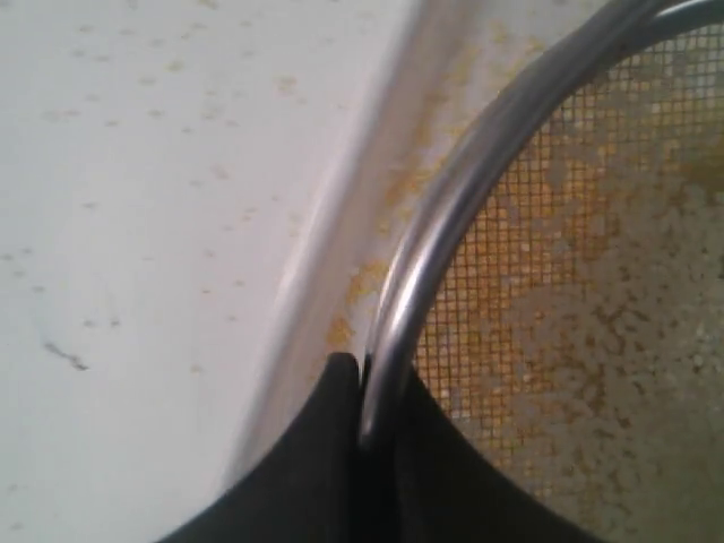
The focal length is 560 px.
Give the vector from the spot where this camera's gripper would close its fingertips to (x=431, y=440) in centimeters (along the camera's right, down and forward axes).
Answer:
(0.9, -0.3, -3.7)

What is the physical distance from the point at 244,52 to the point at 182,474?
0.124 meters

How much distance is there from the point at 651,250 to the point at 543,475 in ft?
0.246

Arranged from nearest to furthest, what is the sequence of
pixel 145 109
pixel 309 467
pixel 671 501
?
pixel 309 467 < pixel 145 109 < pixel 671 501

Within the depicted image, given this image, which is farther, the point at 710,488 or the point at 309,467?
the point at 710,488

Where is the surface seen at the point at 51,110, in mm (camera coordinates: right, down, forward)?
(-83, -37, 151)

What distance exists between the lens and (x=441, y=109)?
161 millimetres

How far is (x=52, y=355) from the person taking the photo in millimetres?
159

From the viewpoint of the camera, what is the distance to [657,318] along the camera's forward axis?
6.66 inches

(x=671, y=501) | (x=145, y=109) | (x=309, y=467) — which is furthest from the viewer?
(x=671, y=501)

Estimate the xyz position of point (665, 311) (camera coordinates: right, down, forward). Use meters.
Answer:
(0.092, 0.020, 0.169)

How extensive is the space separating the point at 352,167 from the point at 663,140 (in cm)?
9.2

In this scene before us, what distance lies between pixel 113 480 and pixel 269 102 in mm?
119

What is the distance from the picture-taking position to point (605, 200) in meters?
0.166

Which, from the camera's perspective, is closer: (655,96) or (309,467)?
(309,467)

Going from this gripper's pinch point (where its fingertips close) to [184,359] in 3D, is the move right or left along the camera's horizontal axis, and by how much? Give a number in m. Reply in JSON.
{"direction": "left", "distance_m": 0.053}

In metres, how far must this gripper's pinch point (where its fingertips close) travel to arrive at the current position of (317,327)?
0.047

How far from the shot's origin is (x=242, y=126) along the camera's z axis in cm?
15.7

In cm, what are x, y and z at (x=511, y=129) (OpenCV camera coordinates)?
(2.5, -1.9, 9.2)

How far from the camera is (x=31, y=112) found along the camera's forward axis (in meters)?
0.151

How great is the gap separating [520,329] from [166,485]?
11.5 centimetres

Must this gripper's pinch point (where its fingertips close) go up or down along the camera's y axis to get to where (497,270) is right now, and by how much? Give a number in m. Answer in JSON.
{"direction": "up", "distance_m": 0.025}

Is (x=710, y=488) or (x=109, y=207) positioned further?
(x=710, y=488)

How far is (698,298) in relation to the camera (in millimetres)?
169

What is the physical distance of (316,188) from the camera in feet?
0.527

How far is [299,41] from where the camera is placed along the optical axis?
0.512 feet

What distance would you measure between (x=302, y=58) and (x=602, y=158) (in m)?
0.092
